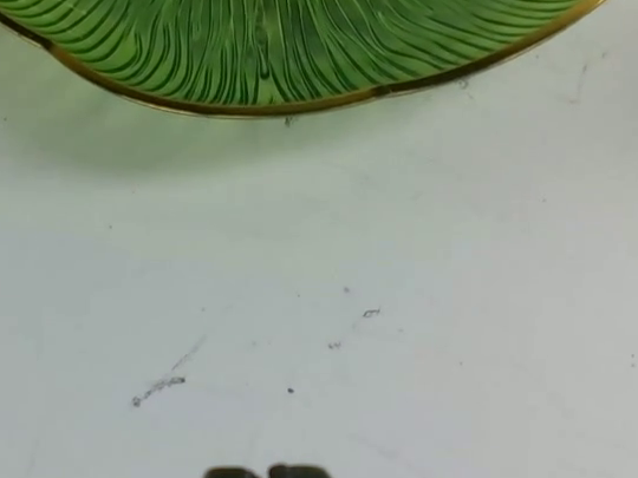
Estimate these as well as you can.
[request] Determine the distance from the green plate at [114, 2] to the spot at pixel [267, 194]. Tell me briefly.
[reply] 7.6 cm
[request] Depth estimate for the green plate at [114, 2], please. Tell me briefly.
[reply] Close to 32.3 cm.
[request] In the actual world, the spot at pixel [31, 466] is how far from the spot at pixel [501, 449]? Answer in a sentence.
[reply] That's roughly 13.2 cm.
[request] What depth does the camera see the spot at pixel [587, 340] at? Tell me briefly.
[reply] Depth: 29.0 cm.
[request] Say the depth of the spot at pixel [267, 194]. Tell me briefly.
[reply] Around 31.3 cm.
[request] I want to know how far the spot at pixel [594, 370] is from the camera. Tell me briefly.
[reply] Maybe 28.8 cm.
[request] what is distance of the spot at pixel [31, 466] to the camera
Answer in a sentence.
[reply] The depth is 30.2 cm.
